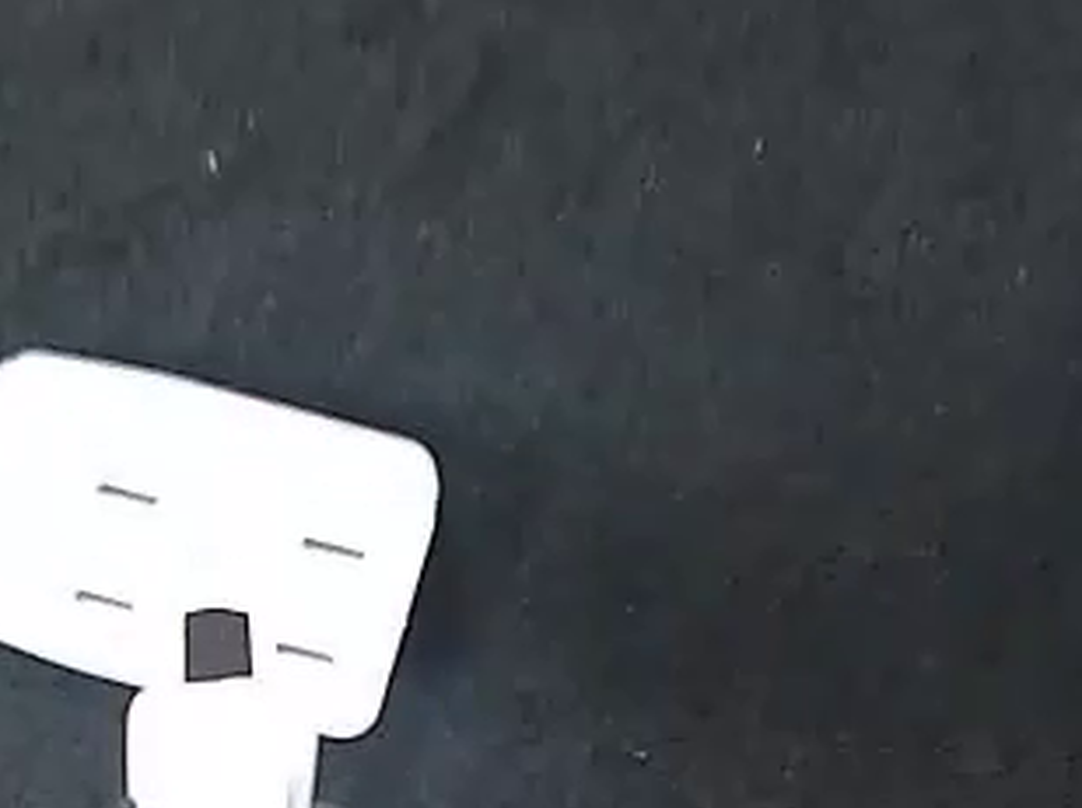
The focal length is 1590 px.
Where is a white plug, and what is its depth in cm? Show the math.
Position in the image: (110, 501)
Edges: (113, 680), (194, 383)
Size in pixels = sqrt((194 - 113)^2 + (680 - 383)^2) = 308 px
True size: about 3.2 cm
Distance = focal length * true size / size in pixels = 1590 * 3.2 / 308 = 16.5 cm
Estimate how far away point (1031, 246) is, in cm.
17.1
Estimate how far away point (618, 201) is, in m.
0.171
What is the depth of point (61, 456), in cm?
15.9
